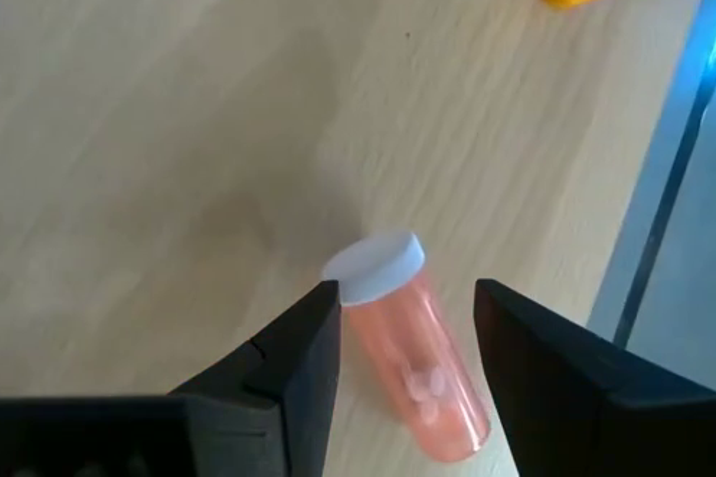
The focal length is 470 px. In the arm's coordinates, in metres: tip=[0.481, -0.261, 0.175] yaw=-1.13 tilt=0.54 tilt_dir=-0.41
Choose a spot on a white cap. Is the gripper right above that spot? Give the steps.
White cap: pixel (379, 262)
Where the gripper would land: (399, 291)
Error right in the image ≈ -0.005 m
Error up in the image ≈ 0.007 m
Image right, in the arm's axes = (cos(yaw), sin(yaw)) = (cos(-1.13), sin(-1.13)) = (0.427, -0.904)
Image up, in the arm's axes = (-sin(yaw), cos(yaw)) = (0.904, 0.427)
Move = error right × image right + error up × image up = -0.005 × (0.427, -0.904) + 0.007 × (0.904, 0.427) = (0.004, 0.008) m
Goal = tip + move = (0.481, -0.261) + (0.004, 0.008) = (0.485, -0.253) m
Length of the move = √(0.004² + 0.008²) = 0.009 m
Lined up (within 0.02 m)? 0.009 < 0.02, so yes
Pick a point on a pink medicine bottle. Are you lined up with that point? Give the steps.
Pink medicine bottle: pixel (392, 313)
Where the gripper would land: (399, 291)
Error right in the image ≈ 0.002 m
Error up in the image ≈ -0.008 m
Image right, in the arm's axes = (cos(yaw), sin(yaw)) = (cos(-1.13), sin(-1.13)) = (0.427, -0.904)
Image up, in the arm's axes = (-sin(yaw), cos(yaw)) = (0.904, 0.427)
Move = error right × image right + error up × image up = 0.002 × (0.427, -0.904) + (-0.008) × (0.904, 0.427) = (-0.006, -0.005) m
Goal = tip + move = (0.481, -0.261) + (-0.006, -0.005) = (0.475, -0.266) m
Length of the move = √((-0.006)² + (-0.005)²) = 0.008 m
Lined up (within 0.02 m)? 0.008 < 0.02, so yes
